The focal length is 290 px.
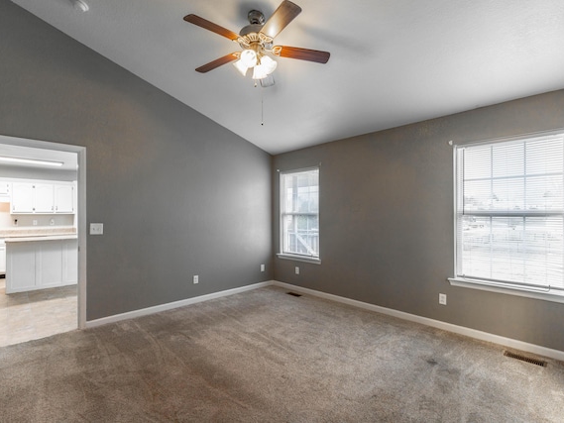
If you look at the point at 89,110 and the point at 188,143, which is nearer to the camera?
the point at 89,110

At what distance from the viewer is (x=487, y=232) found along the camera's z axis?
127 inches

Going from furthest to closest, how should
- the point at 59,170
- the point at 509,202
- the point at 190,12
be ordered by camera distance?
the point at 59,170 → the point at 509,202 → the point at 190,12

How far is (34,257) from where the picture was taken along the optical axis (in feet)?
16.1

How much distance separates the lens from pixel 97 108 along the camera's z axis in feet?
11.3

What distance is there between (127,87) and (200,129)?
1.09 metres

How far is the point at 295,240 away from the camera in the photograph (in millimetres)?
5247

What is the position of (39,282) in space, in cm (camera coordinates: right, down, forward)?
(-426, 125, 498)

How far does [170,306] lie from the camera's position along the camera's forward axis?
13.3ft

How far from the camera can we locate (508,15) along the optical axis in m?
2.12

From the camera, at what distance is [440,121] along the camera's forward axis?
3.48 m

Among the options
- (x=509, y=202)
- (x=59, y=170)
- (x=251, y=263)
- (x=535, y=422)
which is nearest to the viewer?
(x=535, y=422)

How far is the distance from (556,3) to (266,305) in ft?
13.5

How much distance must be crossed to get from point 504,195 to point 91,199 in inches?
181

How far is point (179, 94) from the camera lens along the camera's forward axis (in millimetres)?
4002

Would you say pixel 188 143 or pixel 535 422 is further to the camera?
pixel 188 143

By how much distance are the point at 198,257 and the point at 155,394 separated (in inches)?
93.4

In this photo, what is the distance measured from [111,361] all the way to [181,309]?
1421 millimetres

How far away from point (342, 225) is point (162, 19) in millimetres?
3386

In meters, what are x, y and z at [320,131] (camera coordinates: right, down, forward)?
(0.57, -1.19, 4.32)

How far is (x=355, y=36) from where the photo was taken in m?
2.55

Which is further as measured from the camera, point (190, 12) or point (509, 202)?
point (509, 202)

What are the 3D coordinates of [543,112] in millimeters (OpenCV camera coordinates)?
(2518, -955, 2866)
